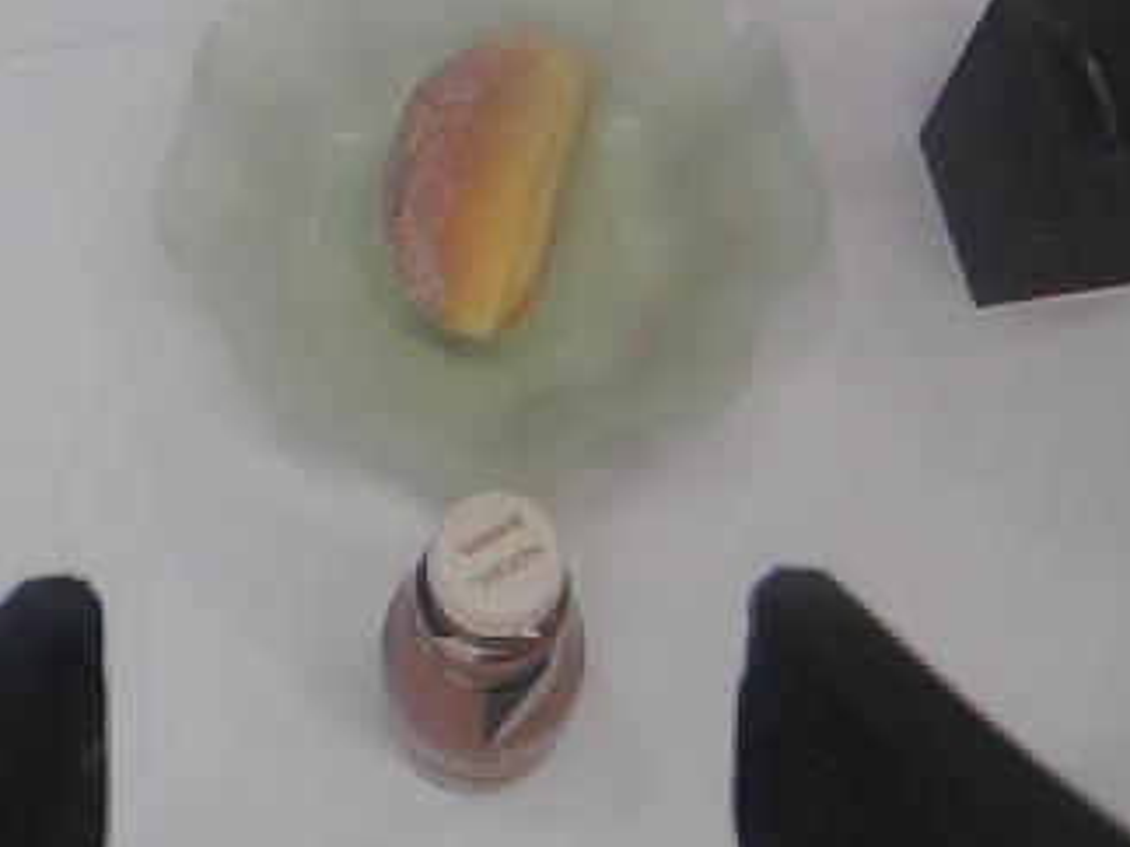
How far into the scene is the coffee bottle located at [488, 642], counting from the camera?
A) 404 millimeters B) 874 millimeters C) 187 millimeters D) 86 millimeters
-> A
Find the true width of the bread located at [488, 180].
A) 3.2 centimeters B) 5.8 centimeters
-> B
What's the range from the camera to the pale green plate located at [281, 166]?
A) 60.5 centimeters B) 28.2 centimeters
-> A
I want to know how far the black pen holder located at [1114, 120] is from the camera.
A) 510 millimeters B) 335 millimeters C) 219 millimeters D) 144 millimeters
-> A
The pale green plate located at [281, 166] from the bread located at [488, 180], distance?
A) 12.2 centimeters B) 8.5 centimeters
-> B
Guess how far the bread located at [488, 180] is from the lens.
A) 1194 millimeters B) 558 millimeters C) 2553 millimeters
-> B
